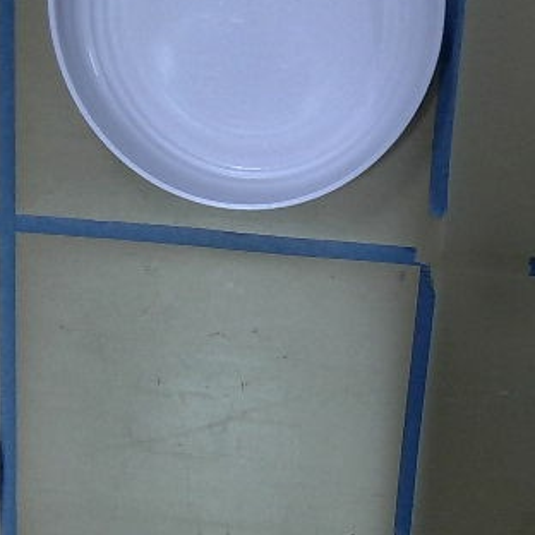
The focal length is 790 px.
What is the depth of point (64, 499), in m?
0.48
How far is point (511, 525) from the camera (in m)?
0.48
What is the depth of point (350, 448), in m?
0.47
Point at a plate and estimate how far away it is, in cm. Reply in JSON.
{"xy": [251, 69], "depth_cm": 42.1}
